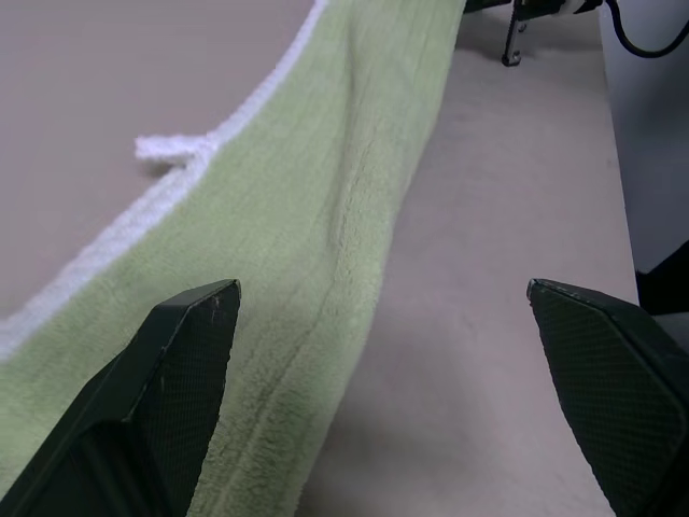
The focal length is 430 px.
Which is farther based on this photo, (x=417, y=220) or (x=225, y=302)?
(x=417, y=220)

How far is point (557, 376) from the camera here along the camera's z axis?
9.1cm

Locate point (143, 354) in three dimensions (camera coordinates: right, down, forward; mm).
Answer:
(-31, 15, 65)

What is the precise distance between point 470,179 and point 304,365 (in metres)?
0.14

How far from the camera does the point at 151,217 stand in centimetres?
18.8

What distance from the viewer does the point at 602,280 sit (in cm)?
18.2

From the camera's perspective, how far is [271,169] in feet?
0.70

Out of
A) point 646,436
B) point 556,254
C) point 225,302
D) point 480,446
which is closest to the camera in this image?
point 646,436

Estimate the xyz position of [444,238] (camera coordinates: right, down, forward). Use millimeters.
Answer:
(44, -10, 190)

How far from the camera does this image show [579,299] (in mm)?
82

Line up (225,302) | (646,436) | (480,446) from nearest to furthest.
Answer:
(646,436) → (225,302) → (480,446)

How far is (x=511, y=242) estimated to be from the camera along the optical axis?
7.58 inches

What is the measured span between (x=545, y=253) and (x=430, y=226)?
0.173 ft

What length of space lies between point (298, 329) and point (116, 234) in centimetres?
9.4

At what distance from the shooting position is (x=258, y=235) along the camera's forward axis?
18.2 cm

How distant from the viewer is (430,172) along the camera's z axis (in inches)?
8.65

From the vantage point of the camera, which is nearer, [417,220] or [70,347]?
[70,347]

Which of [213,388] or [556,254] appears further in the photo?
[556,254]

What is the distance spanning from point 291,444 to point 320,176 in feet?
0.42

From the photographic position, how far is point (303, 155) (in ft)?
0.73

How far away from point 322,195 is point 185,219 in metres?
0.06

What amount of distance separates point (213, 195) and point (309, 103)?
0.09 metres

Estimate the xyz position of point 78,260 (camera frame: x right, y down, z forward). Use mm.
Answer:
(-109, 0, 171)
